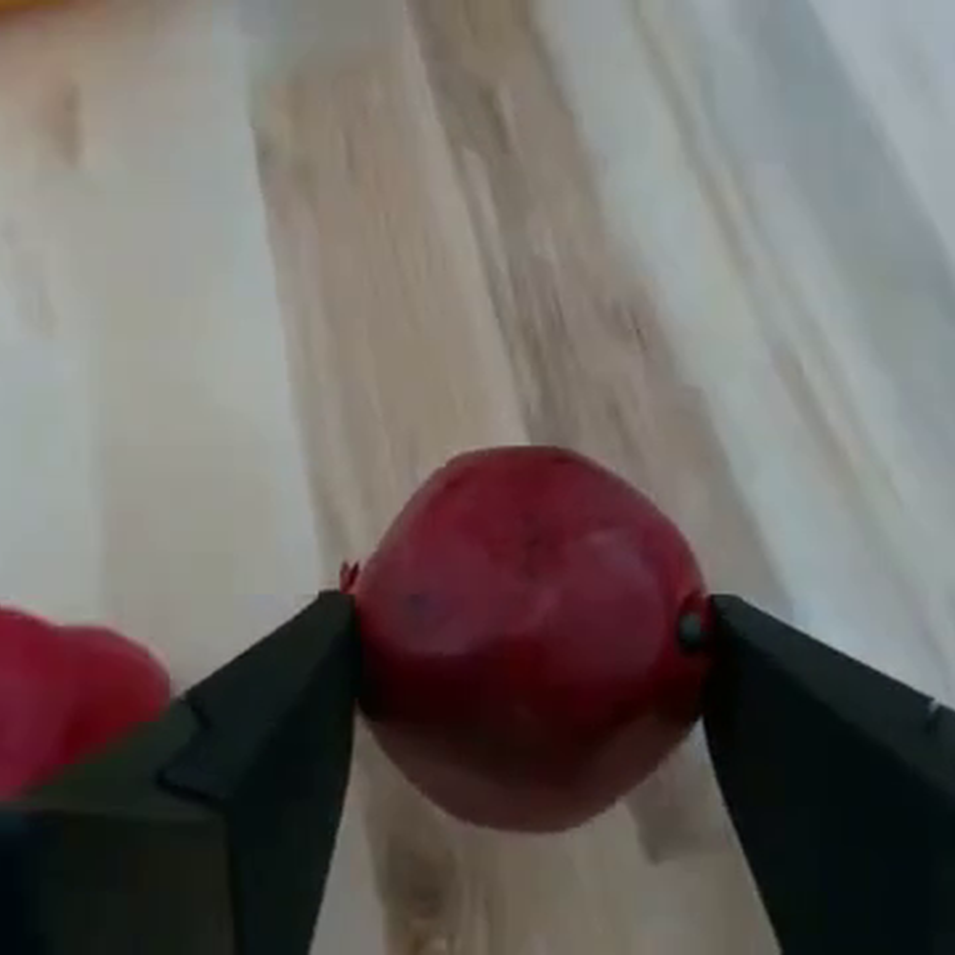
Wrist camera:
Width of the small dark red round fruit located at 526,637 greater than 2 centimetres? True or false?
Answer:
true
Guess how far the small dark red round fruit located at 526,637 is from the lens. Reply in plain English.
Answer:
That's 9 centimetres.
